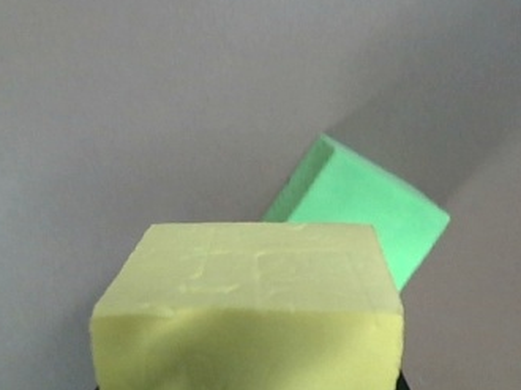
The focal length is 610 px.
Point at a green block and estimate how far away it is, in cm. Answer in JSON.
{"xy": [335, 187], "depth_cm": 25.7}
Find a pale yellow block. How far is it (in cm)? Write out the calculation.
Position in the image: (248, 341)
Endpoints: (97, 371), (398, 371)
Apparent size = 398 - 97 = 301 px
Physical size ~ 6.0 cm
Distance = focal length * physical size / apparent size = 610 * 6.0 / 301 = 12.2 cm
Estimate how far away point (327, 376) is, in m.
0.120
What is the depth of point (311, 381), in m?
0.120
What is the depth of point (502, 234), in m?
0.329
